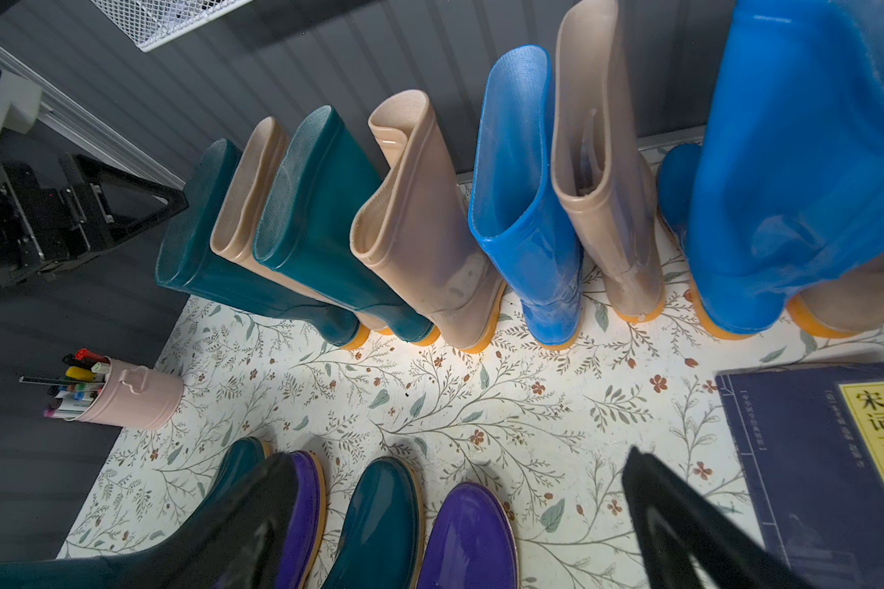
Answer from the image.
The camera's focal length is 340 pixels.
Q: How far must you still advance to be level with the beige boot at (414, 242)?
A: 18.8 centimetres
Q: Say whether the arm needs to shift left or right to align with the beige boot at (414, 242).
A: Left
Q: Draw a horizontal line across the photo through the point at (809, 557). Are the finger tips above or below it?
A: Above
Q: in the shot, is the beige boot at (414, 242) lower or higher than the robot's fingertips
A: Higher
